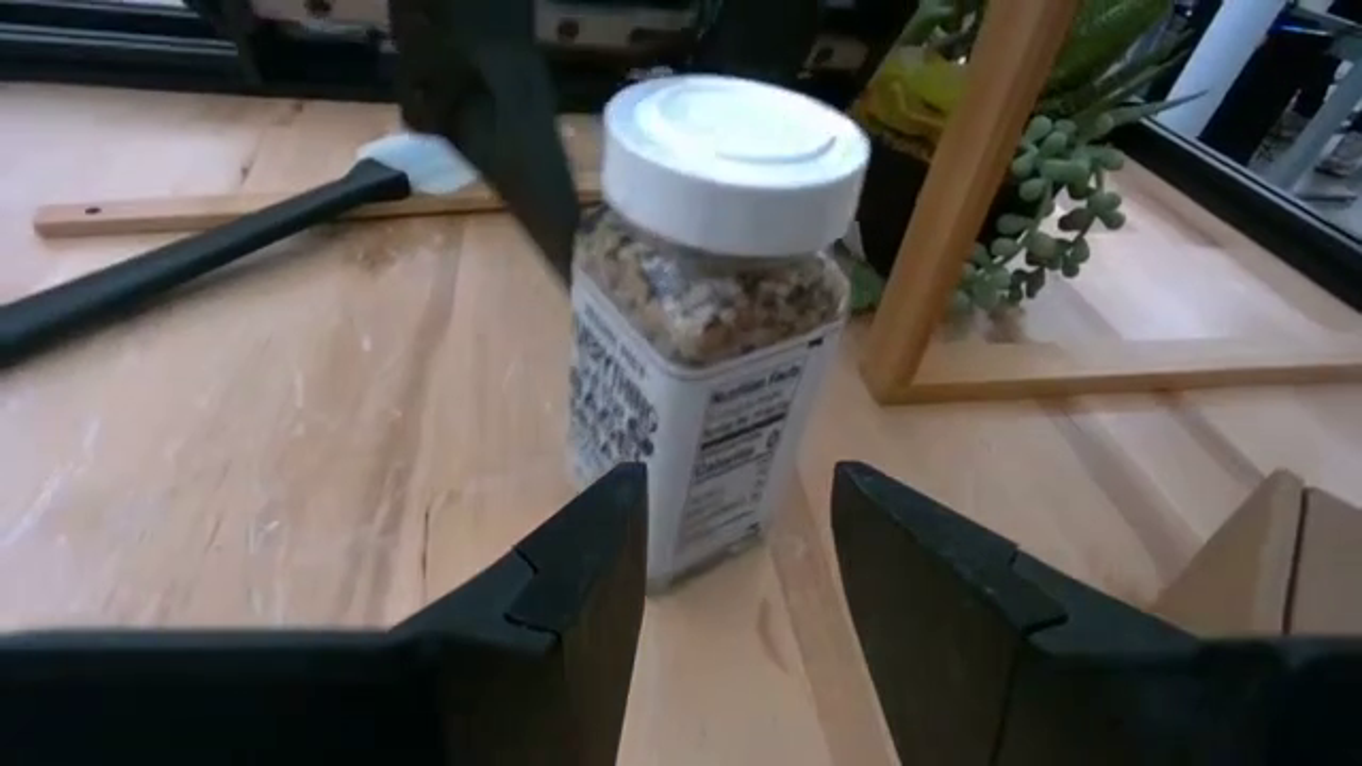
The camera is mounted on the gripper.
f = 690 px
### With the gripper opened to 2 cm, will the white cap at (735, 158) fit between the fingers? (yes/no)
no

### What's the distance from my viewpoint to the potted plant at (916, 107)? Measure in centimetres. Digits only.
23.5

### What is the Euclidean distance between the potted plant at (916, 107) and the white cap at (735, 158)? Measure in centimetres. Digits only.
15.4

